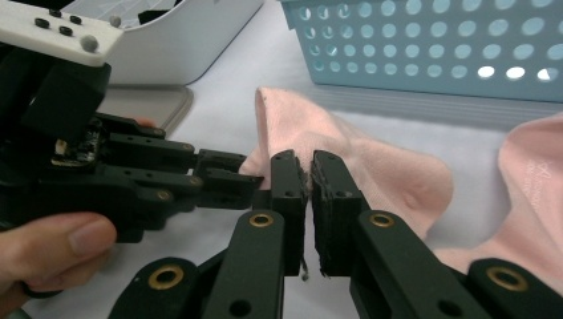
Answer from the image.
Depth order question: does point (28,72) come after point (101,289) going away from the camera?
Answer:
no
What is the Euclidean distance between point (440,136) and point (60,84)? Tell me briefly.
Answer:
Close to 21.0cm.
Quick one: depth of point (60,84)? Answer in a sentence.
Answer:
It's 11.6cm away.
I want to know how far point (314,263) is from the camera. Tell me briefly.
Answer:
Roughly 16.1cm from the viewpoint.
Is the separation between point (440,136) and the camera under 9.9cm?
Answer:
no
